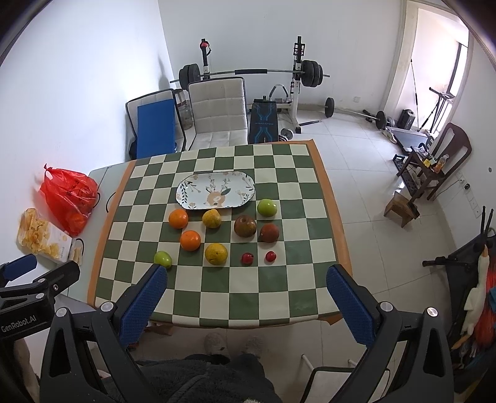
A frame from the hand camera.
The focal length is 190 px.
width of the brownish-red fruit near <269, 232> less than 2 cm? no
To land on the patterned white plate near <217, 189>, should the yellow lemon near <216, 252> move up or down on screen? up
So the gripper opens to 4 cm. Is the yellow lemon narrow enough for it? no
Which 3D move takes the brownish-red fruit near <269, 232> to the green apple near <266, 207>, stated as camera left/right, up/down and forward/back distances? left: 0 cm, up: 7 cm and forward: 5 cm
